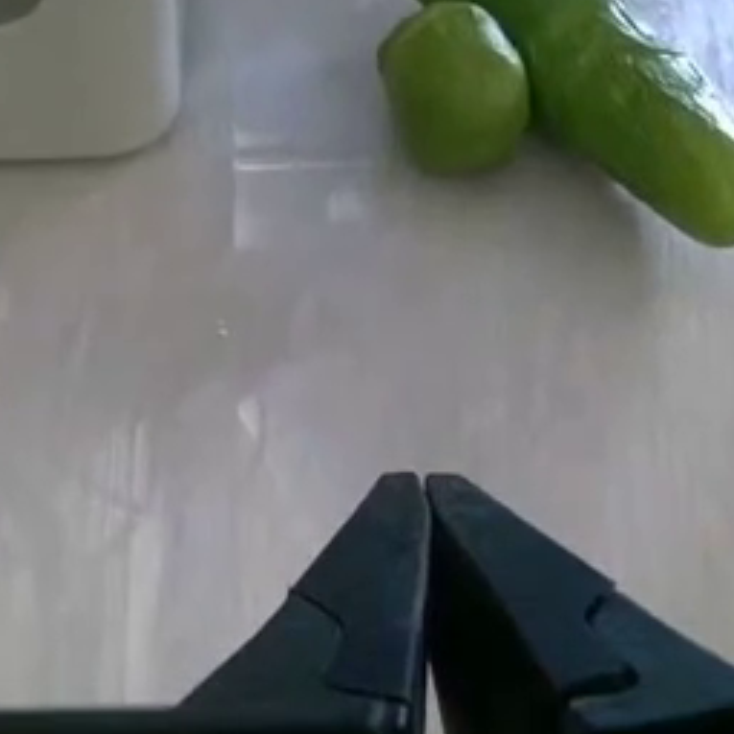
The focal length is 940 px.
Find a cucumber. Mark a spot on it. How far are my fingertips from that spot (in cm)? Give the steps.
Where the fingertips would meet: pixel (437, 512), depth ~ 10.9 cm
Cucumber: pixel (628, 107), depth ~ 27.8 cm
Ahead = object depth - fingertip depth = 27.8 - 10.9 = 16.9 cm
Right of the fingertips ~ 7.4 cm
Down from the fingertips ~ -9.2 cm
Total distance = sqrt(ahead**2 + right**2 + down**2) = sqrt(16.9**2 + 7.4**2 + (-9.2)**2) = 20.6 cm
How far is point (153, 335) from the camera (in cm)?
27.4
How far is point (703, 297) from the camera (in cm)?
28.7
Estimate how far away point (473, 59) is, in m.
0.281
